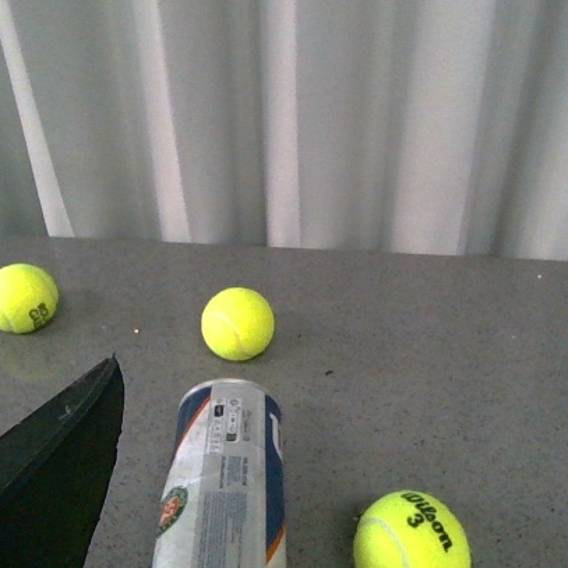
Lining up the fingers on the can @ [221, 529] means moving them 52 millimeters to the left and 214 millimeters down.
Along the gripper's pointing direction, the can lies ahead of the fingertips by 111 millimeters.
